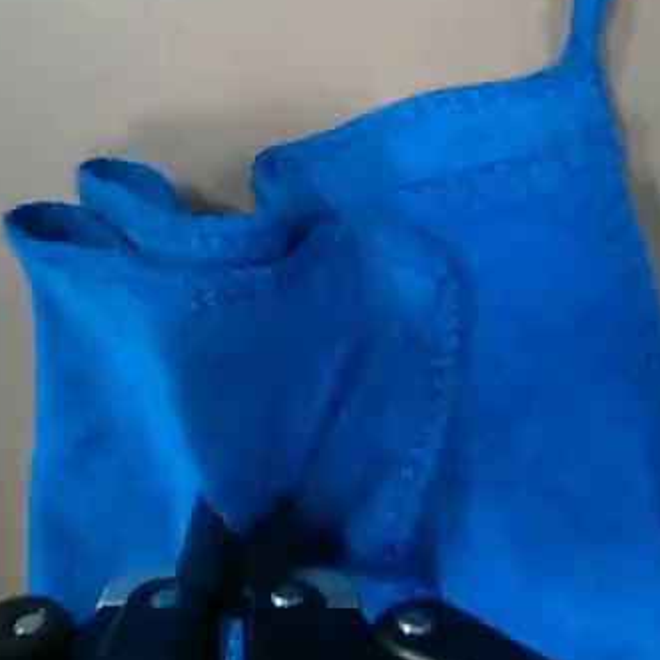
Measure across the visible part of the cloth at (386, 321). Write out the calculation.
Physical span ≈ 12.5 cm
Edge pixels: (36, 391), (648, 269)
Span in pixels = sqrt((648 - 36)^2 + (391 - 269)^2) = 624 px
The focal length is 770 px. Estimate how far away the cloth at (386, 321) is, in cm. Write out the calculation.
Depth = focal length * physical span / span in pixels = 770 * 12.5 / 624 = 15.4 cm
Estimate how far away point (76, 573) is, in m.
0.17
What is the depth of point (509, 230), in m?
0.15
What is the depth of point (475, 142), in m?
0.15
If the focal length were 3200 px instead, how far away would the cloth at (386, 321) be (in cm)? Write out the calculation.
Depth = focal length * physical span / span in pixels = 3200 * 12.5 / 624 = 64.1 cm
